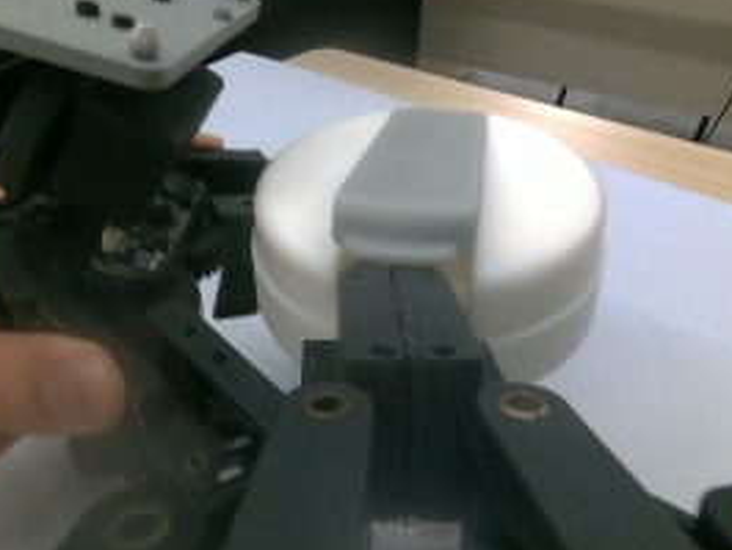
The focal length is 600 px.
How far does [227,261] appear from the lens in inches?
7.16

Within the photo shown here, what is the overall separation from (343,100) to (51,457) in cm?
33.0

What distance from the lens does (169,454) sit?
114mm

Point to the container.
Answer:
[537, 241]

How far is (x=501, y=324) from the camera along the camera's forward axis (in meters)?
0.098

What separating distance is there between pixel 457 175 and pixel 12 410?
99 millimetres

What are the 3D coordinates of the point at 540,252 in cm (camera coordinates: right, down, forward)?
(3.3, -0.4, 11.5)

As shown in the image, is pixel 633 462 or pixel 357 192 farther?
pixel 633 462

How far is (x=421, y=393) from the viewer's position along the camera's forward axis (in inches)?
3.11

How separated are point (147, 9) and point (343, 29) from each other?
3.719ft

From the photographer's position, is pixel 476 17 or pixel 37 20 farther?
pixel 476 17

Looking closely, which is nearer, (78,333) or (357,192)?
(357,192)

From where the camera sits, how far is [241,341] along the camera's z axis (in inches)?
10.32

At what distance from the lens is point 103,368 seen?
114 millimetres

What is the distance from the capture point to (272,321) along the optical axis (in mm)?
136

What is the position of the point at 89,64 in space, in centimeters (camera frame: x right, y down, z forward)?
(-4.9, -3.8, 10.4)

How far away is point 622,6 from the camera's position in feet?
4.270

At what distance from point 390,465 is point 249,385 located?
0.184 feet
